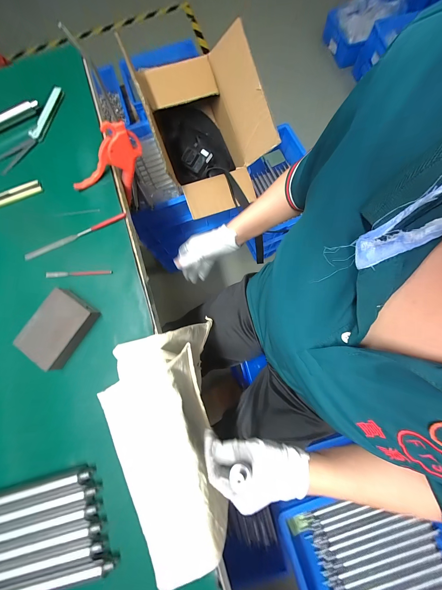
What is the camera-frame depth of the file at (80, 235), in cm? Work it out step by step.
Edges: (25, 258), (125, 215)
Actual span parallel to the image plane ≈ 17.6 cm
Span in the image = √((125 − 25)² + (258 − 215)²) = 109 px
Focal length ≈ 210 px
Distance = focal length × actual span / span in the image = 210 × 17.6 / 109 = 33.9 cm
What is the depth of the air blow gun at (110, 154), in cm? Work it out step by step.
Edges: (106, 120), (89, 187)
Actual span parallel to the image plane ≈ 11.3 cm
Span in the image = √((106 − 89)² + (187 − 120)²) = 69 px
Distance = focal length × actual span / span in the image = 210 × 11.3 / 69 = 34.4 cm
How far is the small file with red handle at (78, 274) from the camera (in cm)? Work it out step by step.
Edges: (45, 275), (112, 271)
Actual span parallel to the image plane ≈ 10.5 cm
Span in the image = √((112 − 45)² + (275 − 271)²) = 67 px
Distance = focal length × actual span / span in the image = 210 × 10.5 / 67 = 32.9 cm
